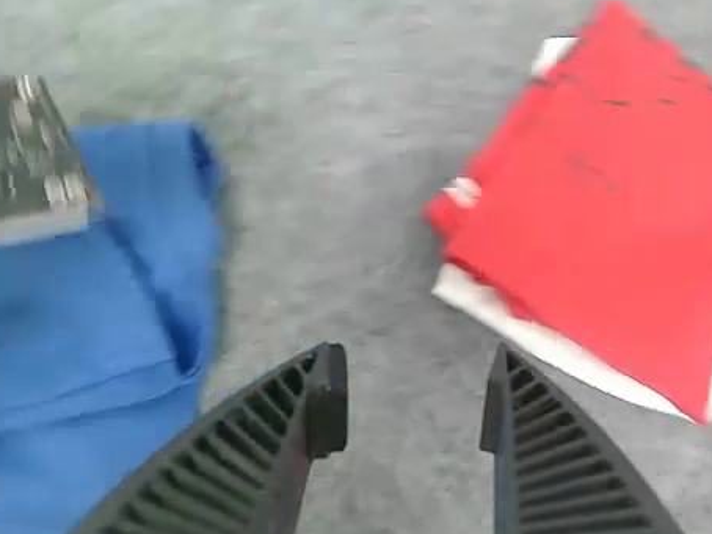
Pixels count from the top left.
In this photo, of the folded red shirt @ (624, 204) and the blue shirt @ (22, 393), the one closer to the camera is the blue shirt.
